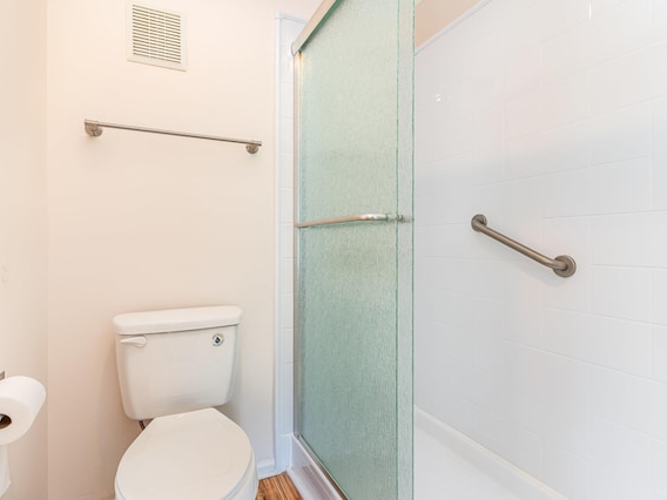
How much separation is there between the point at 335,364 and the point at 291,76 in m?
1.18

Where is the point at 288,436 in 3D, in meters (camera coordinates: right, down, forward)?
(-0.19, 0.80, 1.57)

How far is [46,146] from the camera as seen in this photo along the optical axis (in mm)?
1205

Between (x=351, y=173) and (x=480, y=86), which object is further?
(x=480, y=86)

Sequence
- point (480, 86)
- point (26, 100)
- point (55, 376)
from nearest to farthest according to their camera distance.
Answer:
point (26, 100)
point (55, 376)
point (480, 86)

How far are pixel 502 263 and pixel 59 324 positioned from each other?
1.59 m

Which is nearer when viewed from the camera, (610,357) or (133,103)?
(610,357)

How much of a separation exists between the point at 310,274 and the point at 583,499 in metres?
1.11

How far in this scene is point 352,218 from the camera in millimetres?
1067

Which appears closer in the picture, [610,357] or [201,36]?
[610,357]

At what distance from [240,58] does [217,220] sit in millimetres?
663

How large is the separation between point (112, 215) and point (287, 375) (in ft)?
3.05

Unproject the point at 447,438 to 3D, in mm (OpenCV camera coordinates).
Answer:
(483, 797, 1579)

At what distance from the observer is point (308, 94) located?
1481 millimetres

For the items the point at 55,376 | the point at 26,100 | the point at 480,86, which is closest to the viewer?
the point at 26,100

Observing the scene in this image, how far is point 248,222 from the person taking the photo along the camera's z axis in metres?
1.51

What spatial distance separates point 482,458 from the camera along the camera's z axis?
142 cm

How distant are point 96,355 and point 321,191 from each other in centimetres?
99

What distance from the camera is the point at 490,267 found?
144 centimetres

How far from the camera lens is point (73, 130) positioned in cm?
124

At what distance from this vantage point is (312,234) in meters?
1.44

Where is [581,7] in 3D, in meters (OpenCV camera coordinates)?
(0.74, -0.72, 1.12)

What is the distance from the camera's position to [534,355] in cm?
128
